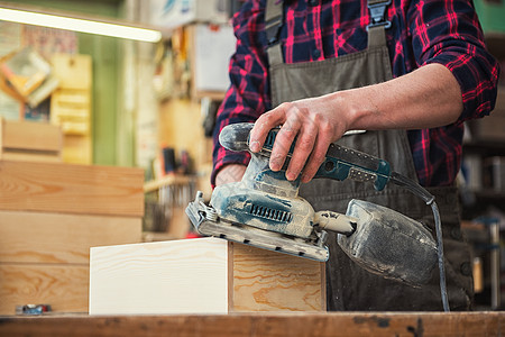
<question>If I'm looking through this camera, how far away is the metal tool near (305, 227)? [metres]</question>
<answer>1.58 m</answer>
<question>If I'm looking through this camera, how far away is the plywood box near (202, 279)? [metres]</question>
<answer>1.59 m</answer>
<question>If I'm looking through this camera, how far away is pixel (182, 246)? [metres]</question>
<answer>1.63 m</answer>
<question>If I'm looking through this camera, how far away is pixel (338, 99)? [metres]</question>
<answer>1.60 m</answer>
<question>If I'm looking through this camera, how far away is pixel (358, 283)? [metres]</question>
<answer>1.91 m</answer>
